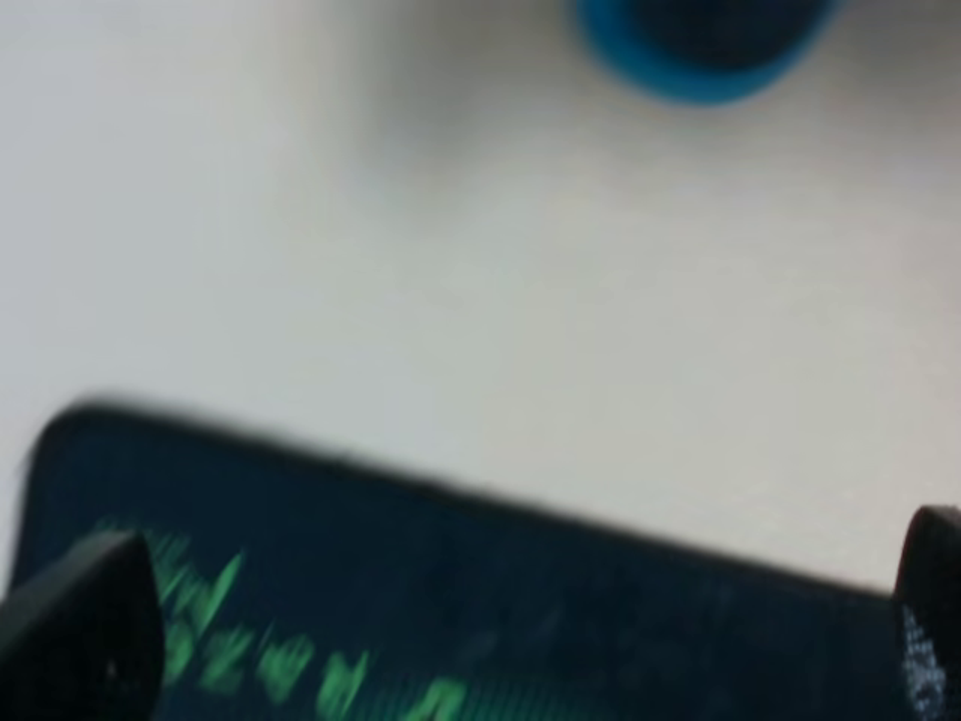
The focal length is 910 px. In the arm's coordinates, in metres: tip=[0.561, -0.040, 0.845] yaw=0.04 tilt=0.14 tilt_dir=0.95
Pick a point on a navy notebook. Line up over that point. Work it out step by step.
Navy notebook: pixel (335, 589)
Going straight down, the gripper lands at: (464, 365)
Error right in the image ≈ -0.033 m
Error up in the image ≈ -0.059 m
Image right, in the arm's axes = (cos(yaw), sin(yaw)) = (cos(0.04), sin(0.04)) = (0.999, 0.040)
Image up, in the arm's axes = (-sin(yaw), cos(yaw)) = (-0.040, 0.999)
Move = error right × image right + error up × image up = -0.033 × (0.999, 0.040) + (-0.059) × (-0.040, 0.999) = (-0.031, -0.060) m
New position = tip + move = (0.561, -0.040) + (-0.031, -0.060) = (0.530, -0.100) m
Length of the move = √((-0.031)² + (-0.060)²) = 0.068 m
Lined up before the move (within 0.02 m)? 0.068 ≥ 0.02, so no
